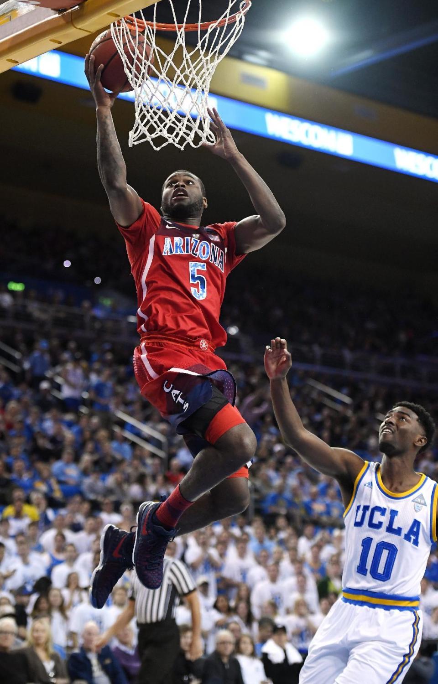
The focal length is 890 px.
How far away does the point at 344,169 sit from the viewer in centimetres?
1670

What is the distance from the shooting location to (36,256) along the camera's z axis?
18.0 m

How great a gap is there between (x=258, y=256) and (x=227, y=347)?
5.09 meters

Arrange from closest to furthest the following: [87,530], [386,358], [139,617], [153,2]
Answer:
1. [153,2]
2. [139,617]
3. [87,530]
4. [386,358]

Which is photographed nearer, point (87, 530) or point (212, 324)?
point (212, 324)

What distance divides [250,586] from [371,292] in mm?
13485

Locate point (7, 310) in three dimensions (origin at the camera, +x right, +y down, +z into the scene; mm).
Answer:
(-3587, -538, 15125)

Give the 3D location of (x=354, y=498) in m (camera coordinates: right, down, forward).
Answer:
(0.74, 0.85, 4.87)

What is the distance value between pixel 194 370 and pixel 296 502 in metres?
9.32

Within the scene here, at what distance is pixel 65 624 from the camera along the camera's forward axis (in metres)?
8.34

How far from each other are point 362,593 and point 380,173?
13246mm

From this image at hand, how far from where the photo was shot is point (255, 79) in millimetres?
13992

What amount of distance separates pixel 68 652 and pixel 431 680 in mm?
3364

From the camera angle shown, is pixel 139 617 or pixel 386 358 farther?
pixel 386 358

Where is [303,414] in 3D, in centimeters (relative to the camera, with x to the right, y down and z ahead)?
(156, 133, 1642)

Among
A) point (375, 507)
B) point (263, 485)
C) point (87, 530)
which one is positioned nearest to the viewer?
point (375, 507)

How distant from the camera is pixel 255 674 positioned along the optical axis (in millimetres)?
8625

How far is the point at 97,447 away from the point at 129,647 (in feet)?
13.4

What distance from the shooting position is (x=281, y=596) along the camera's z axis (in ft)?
33.3

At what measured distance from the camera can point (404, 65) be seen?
15.4 meters

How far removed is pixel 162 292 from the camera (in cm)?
433

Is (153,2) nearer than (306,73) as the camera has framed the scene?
Yes

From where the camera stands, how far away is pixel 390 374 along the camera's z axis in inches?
792
